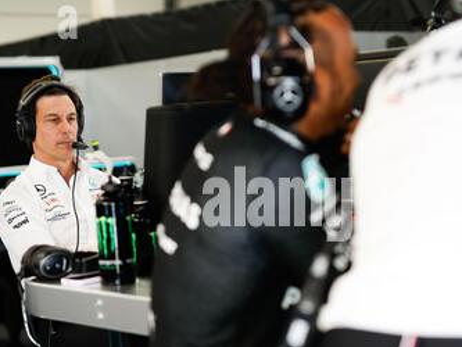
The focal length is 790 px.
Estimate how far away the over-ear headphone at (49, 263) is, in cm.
154.6
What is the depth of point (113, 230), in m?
1.531
